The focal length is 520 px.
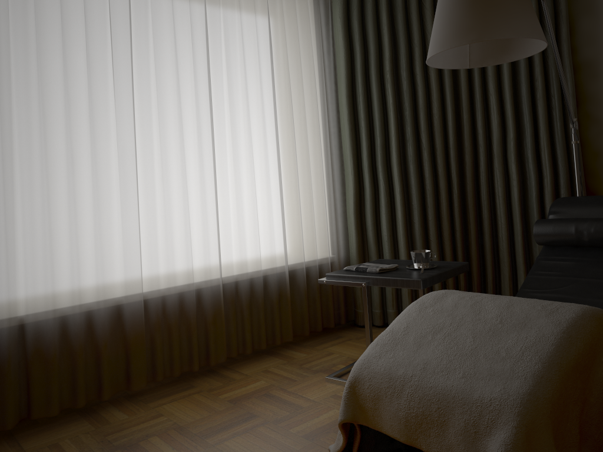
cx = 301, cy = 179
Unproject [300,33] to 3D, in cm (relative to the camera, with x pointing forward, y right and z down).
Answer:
(337, -1, -94)

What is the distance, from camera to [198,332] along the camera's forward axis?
9.02ft

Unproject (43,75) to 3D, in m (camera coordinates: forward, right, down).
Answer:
(2.32, -1.15, -0.46)

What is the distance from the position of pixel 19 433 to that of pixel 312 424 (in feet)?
4.04

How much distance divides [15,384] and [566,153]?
3.27 m

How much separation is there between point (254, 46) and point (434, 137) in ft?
4.27

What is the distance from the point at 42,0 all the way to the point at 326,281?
72.2 inches

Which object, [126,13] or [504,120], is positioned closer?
[126,13]

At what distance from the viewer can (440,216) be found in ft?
11.2

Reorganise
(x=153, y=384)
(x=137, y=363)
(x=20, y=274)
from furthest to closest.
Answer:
(x=153, y=384), (x=137, y=363), (x=20, y=274)

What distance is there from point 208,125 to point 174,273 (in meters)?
0.81

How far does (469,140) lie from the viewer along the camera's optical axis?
3.41m

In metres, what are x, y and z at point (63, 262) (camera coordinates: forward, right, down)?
(2.34, -1.07, 0.37)

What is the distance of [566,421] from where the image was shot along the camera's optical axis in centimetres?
137

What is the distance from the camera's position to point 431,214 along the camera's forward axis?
337cm

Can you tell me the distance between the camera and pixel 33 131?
7.47ft

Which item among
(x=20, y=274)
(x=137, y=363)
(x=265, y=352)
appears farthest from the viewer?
(x=265, y=352)

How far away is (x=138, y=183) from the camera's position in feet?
8.54

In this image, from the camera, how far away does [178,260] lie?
2.70 metres

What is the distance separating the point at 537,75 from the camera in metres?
3.36

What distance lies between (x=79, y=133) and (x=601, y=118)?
3173mm

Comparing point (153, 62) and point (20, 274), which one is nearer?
point (20, 274)

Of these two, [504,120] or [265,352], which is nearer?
[265,352]
